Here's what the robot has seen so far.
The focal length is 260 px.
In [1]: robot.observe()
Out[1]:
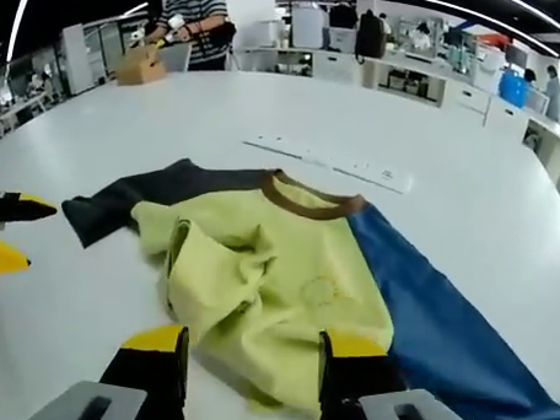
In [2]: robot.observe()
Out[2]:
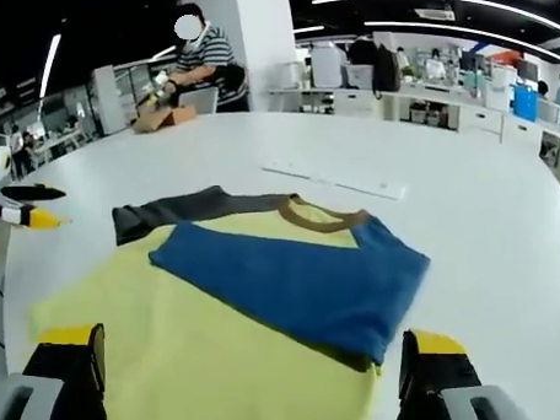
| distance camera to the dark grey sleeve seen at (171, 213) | 39.8cm |
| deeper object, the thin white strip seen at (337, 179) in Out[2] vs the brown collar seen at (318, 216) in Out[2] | The thin white strip |
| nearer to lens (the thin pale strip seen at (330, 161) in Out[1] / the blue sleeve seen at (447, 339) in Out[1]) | The blue sleeve |
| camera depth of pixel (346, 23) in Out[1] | 165.7cm |
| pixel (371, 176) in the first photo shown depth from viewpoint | 37.4cm |
